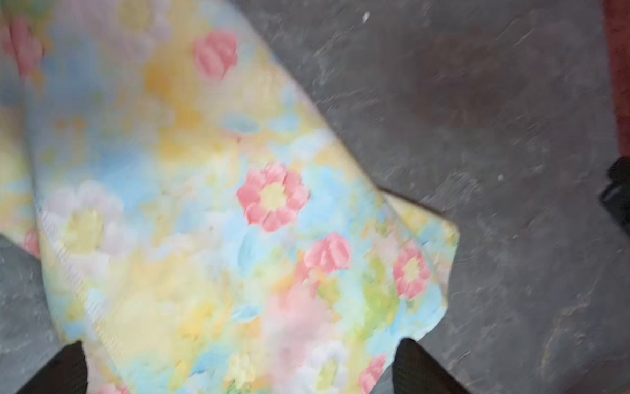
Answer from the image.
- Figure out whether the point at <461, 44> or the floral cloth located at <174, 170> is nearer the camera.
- The floral cloth located at <174, 170> is closer to the camera.
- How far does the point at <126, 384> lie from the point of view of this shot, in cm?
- Roughly 20.1 cm.
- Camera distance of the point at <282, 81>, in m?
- Depth: 0.251 m.
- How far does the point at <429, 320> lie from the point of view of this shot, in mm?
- About 348 mm from the camera.
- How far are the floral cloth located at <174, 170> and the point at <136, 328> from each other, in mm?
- 89 mm
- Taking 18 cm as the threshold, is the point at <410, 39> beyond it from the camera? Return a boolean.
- true
